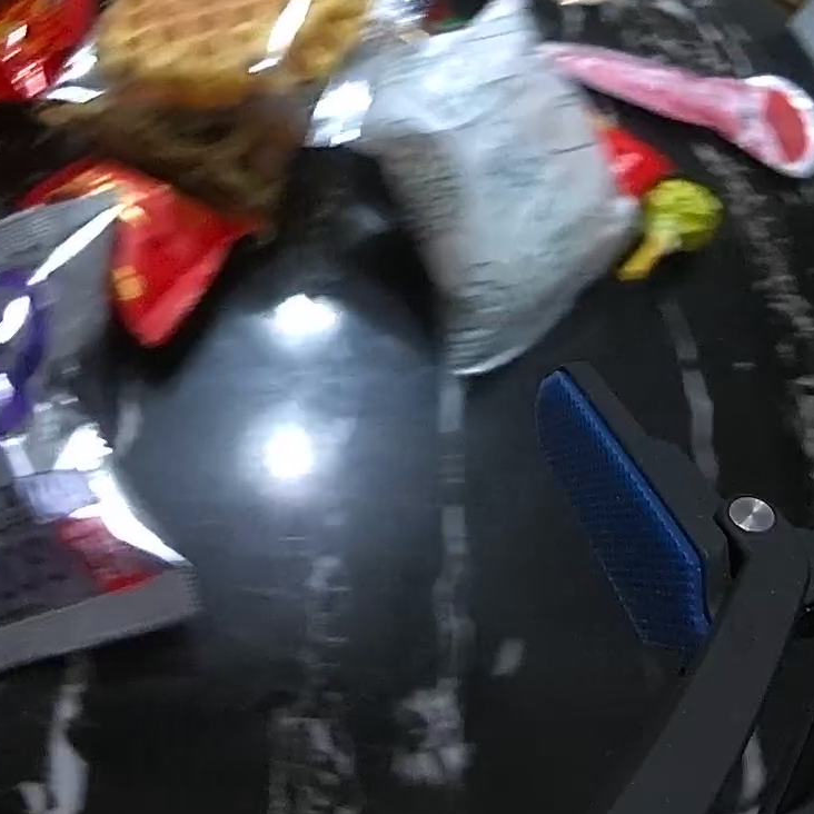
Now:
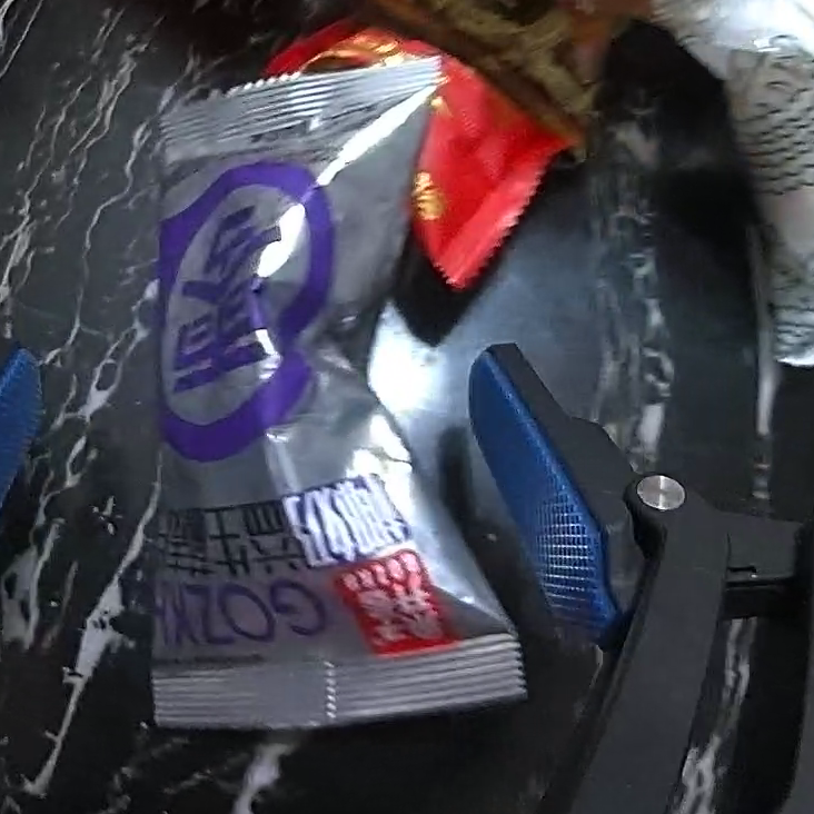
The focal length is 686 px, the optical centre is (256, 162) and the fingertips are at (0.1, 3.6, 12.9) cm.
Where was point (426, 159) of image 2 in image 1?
[125, 257]
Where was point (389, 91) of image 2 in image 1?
[91, 213]
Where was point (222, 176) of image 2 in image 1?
out of view
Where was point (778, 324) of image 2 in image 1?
[448, 344]
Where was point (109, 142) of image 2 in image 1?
out of view
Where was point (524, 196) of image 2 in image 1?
[210, 274]
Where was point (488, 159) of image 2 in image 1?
[177, 251]
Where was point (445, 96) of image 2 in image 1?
[144, 208]
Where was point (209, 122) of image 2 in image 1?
out of view
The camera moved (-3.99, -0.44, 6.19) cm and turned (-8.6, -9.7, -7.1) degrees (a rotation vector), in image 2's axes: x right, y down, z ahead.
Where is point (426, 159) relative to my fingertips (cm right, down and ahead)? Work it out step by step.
In image 1: (125, 257)
Lens distortion: small
Without the rotation = (125, 257) rotated by (8.6, 9.7, 7.1) degrees = (239, 143)
Shift in x = 239 - 426 = -187 px
Pixels from centre = 239 - 256 = -17 px
Depth = (focal length * move right - pixels from centre * move ahead) / shift = (686 * (-3.99) - (-17) * 6.19) / (-187) = (-2737.14 - (-105.23)) / (-187) = -2631.91 / (-187) = 14.1 cm
Right of the camera = (x - centre x) * depth / focal length = (426 - 256) * 14.1 / 686 = 3.5 cm
Down from the camera = (y - centre y) * depth / focal length = (159 - 162) * 14.1 / 686 = -0.1 cm
From the fingertips = (right, down, depth) - fingertips = (3.5, -0.1, 14.1) - (0.1, 3.6, 12.9) = (3.4, -3.7, 1.2) cm
Between the fingers? no
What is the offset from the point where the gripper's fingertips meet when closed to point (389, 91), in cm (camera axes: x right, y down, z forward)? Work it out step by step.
In image 1: (91, 213)
Lens distortion: small
Without the rotation = (91, 213) rotated by (8.6, 9.7, 7.1) degrees = (211, 97)
Shift in x = 211 - 389 = -178 px
Pixels from centre = 211 - 256 = -45 px
Depth = (focal length * move right - pixels from centre * move ahead) / shift = (686 * (-3.99) - (-45) * 6.19) / (-178) = (-2737.14 - (-278.55)) / (-178) = -2458.59 / (-178) = 13.8 cm
Right of the camera = (x - centre x) * depth / focal length = (389 - 256) * 13.8 / 686 = 2.7 cm
Down from the camera = (y - centre y) * depth / focal length = (91 - 162) * 13.8 / 686 = -1.4 cm
From the fingertips = (right, down, depth) - fingertips = (2.7, -1.4, 13.8) - (0.1, 3.6, 12.9) = (2.6, -5.0, 0.9) cm
Between the fingers? no
